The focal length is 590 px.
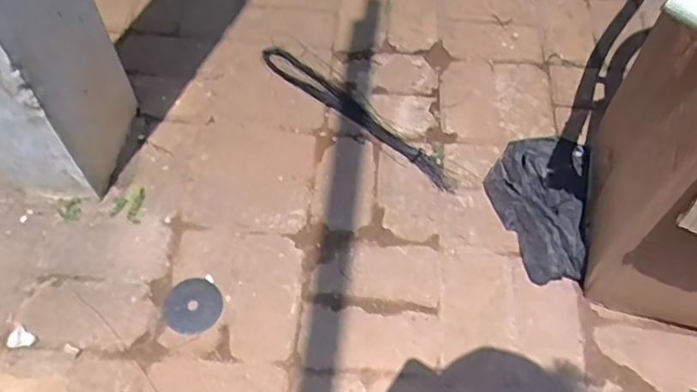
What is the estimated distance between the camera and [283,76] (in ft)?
3.90

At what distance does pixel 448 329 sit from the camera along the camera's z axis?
2.960 feet

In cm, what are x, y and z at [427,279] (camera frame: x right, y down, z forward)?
(12.6, 13.4, 94.6)

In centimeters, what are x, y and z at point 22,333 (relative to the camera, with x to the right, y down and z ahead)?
(-48.5, 20.5, 87.8)

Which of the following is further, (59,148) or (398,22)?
(398,22)

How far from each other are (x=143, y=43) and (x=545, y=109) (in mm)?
834

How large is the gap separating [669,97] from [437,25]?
66.1 centimetres

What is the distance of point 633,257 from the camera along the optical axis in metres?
0.78

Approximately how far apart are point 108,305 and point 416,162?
0.57 m

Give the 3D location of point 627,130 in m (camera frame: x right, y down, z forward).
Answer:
(0.442, -0.104, 0.933)

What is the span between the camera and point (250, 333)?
2.929ft

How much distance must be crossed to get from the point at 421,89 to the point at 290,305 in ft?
1.70

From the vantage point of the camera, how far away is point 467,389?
0.85 m

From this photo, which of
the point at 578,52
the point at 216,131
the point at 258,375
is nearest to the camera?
the point at 258,375

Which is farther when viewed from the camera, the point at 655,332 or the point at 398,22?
the point at 398,22

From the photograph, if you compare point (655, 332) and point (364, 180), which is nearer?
point (655, 332)

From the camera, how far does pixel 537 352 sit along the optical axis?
877mm

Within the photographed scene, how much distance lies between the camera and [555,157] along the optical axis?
1.03 m

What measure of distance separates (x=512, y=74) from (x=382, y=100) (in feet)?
0.92

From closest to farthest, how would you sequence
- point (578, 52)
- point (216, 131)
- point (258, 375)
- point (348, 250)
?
1. point (258, 375)
2. point (348, 250)
3. point (216, 131)
4. point (578, 52)

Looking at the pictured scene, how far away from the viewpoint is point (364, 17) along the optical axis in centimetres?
127.4

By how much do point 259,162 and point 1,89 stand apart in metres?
0.42

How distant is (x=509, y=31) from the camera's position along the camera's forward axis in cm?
129.5
